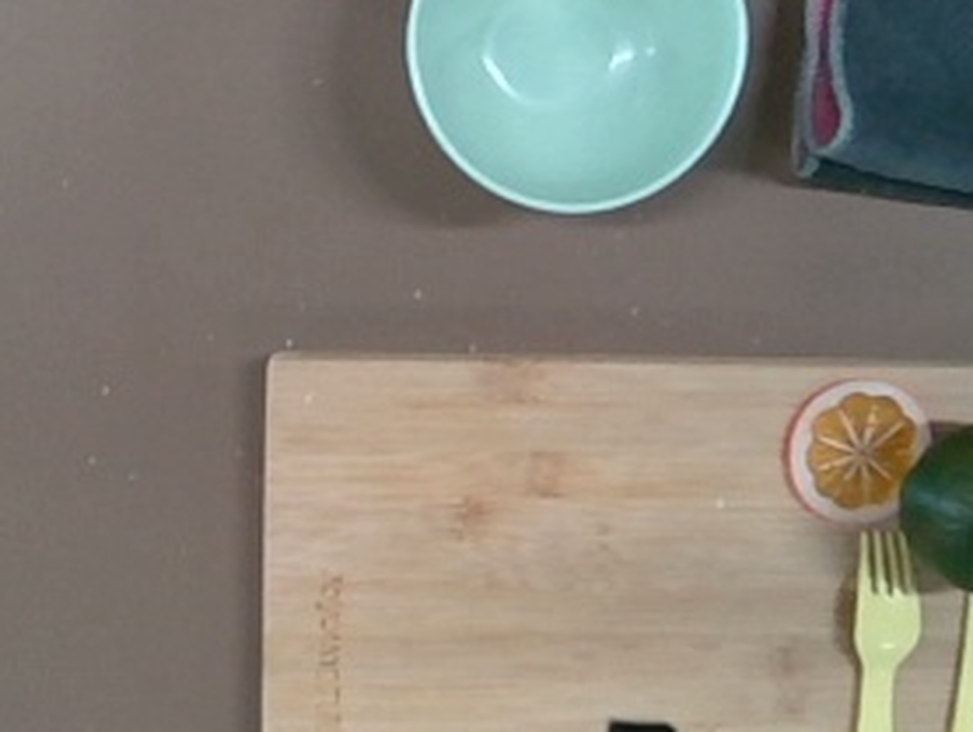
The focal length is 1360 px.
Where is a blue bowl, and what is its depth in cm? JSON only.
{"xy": [575, 8], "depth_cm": 51.2}
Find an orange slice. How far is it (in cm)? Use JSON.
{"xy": [855, 439], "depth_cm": 52.8}
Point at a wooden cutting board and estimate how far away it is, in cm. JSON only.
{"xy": [523, 555], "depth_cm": 53.7}
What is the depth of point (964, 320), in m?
0.541
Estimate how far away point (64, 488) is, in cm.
54.7
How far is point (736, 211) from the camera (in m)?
0.535
